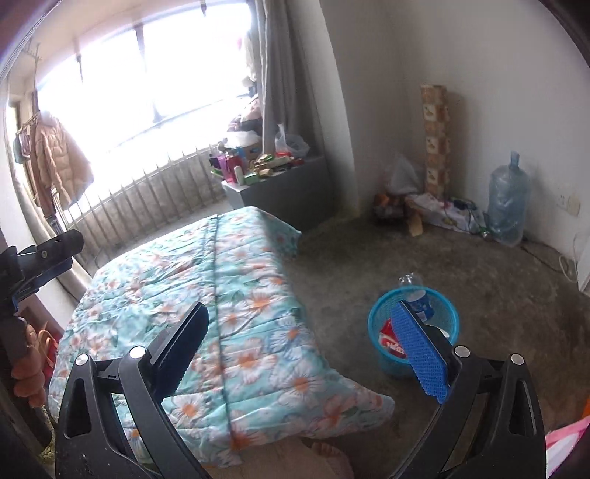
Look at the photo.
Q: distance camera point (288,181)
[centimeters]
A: Approximately 119.7 cm.
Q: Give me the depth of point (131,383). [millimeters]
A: 45 mm or so.
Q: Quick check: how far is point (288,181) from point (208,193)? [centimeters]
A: Approximately 145.2 cm.
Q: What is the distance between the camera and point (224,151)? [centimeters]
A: 171.4 cm from the camera.
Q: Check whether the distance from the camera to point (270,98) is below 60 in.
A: yes
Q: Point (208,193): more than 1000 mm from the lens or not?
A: yes
